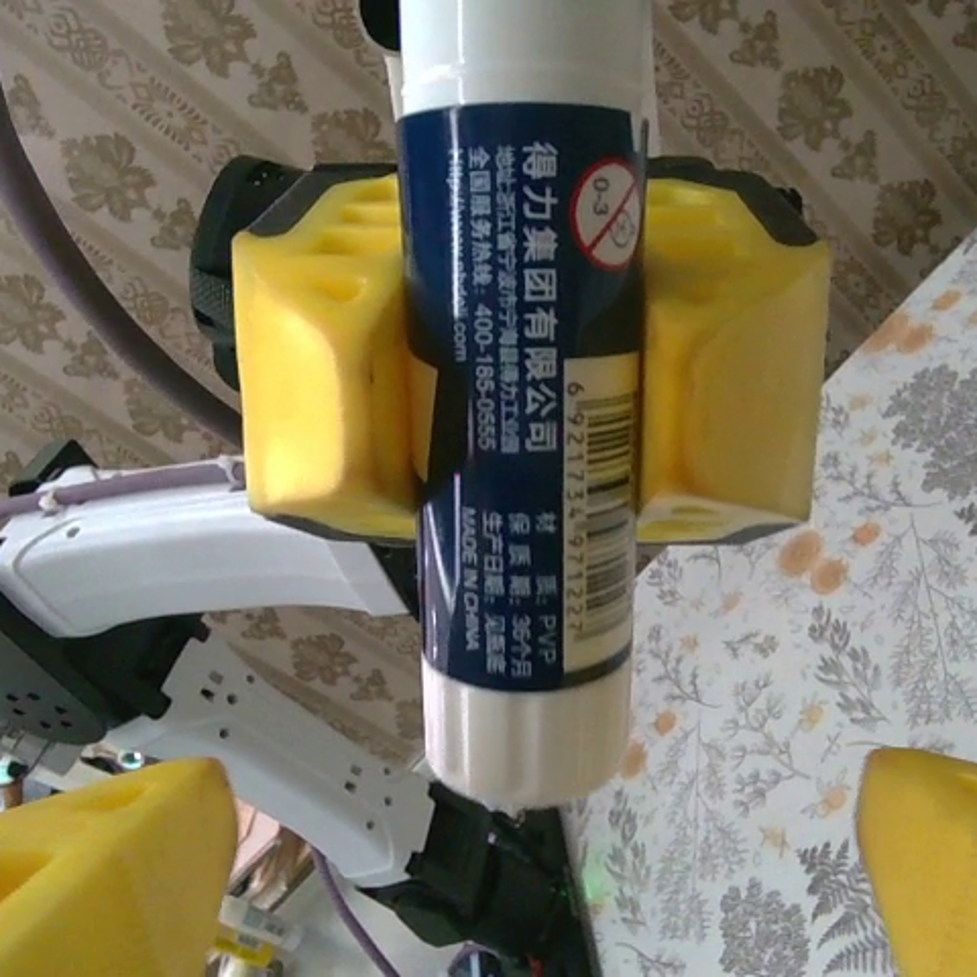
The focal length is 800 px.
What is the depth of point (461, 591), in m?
0.082
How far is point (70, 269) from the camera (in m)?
0.156
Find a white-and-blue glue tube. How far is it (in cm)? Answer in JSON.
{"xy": [524, 102], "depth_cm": 6.7}
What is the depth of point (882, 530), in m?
0.545
